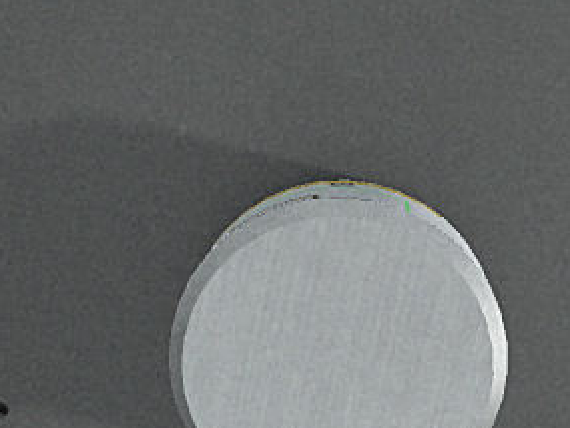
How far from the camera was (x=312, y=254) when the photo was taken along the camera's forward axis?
222 mm

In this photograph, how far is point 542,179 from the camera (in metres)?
0.248

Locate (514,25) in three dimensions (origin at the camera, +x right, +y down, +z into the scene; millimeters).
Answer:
(61, -50, 241)

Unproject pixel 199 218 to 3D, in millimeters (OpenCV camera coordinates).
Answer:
(-23, 1, 259)

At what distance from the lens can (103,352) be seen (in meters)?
0.269

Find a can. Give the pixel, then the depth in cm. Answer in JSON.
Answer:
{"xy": [338, 352], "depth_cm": 22.6}

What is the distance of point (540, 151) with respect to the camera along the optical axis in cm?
24.7

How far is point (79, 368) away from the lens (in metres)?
0.270

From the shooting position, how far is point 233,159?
25.5 centimetres

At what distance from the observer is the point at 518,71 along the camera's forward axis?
9.57 inches

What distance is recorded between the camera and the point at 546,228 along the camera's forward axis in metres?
0.251
